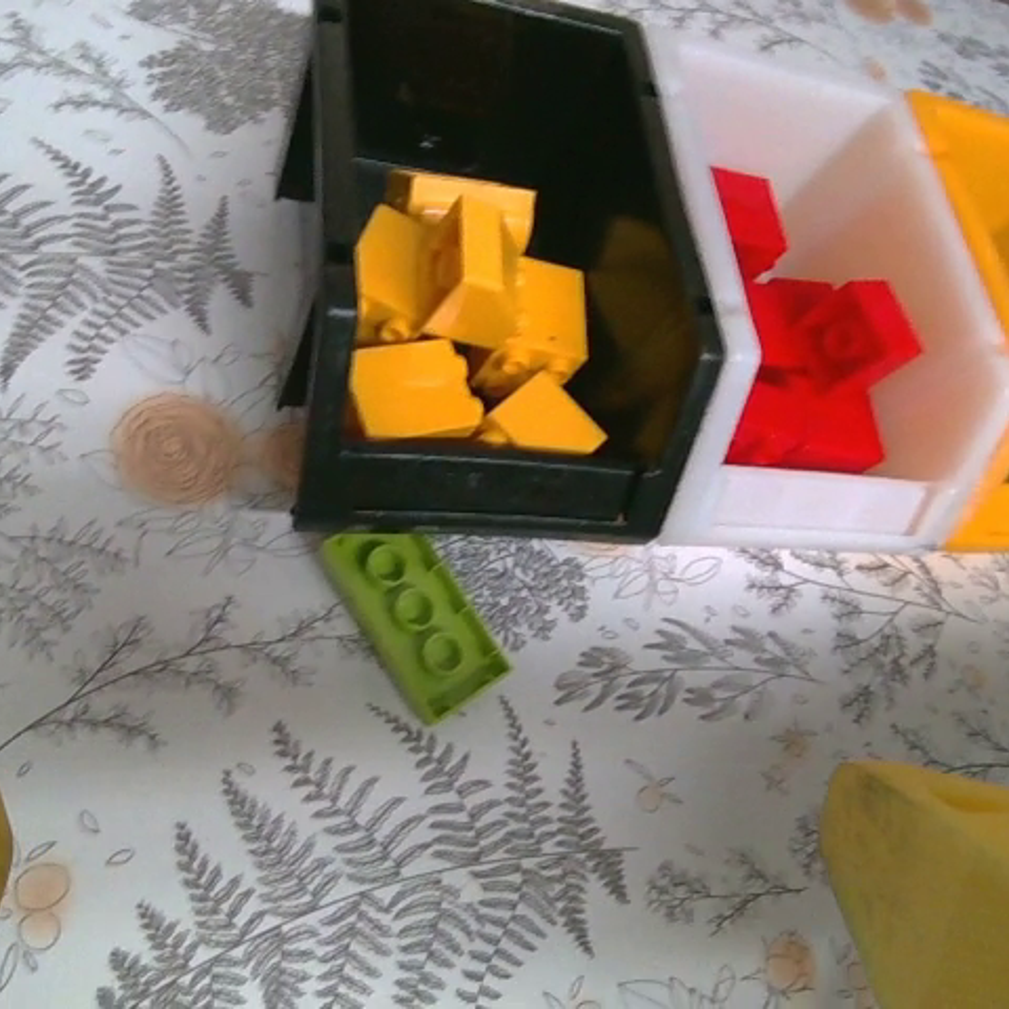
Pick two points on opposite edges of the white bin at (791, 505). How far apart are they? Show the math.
True size ≈ 18.4 cm
Opposite edges: (832, 74), (844, 547)
Apparent size = √((844 − 832)² + (547 − 74)²) = 473 px
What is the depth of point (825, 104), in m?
0.318
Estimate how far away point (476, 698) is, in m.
0.259
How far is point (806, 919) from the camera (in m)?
0.263
